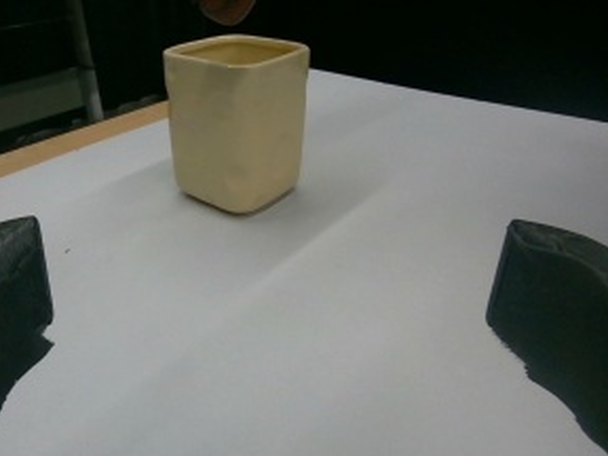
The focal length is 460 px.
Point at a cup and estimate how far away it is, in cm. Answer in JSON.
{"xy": [237, 121], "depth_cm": 29.9}
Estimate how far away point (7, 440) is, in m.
0.199
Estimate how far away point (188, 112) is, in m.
0.318
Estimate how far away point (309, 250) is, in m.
0.313
